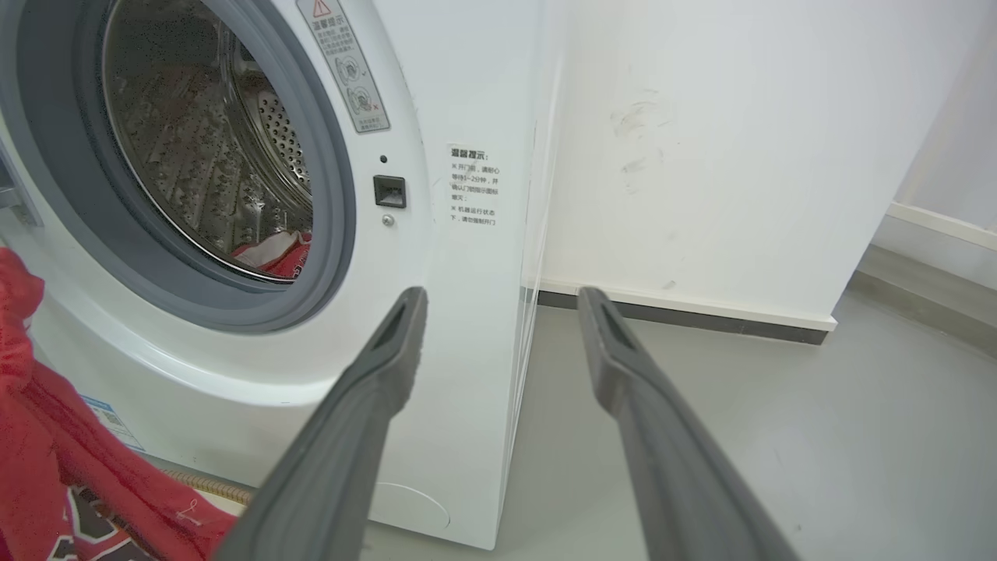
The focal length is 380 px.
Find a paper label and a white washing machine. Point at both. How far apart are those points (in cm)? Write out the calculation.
Paper label: at (476, 192), depth: about 24.1 cm
White washing machine: at (278, 160), depth: about 65.9 cm
Difference in the image plane: about 39.4 cm
Depth difference = 65.9 - 24.1 = 41.8 cm
Distance = sqrt(difference in the image plane^2 + depth difference^2) = sqrt(39.4^2 + 41.8^2) = 57.4 cm
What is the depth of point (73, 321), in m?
0.412
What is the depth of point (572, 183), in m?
0.843
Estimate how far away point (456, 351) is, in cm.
31.3
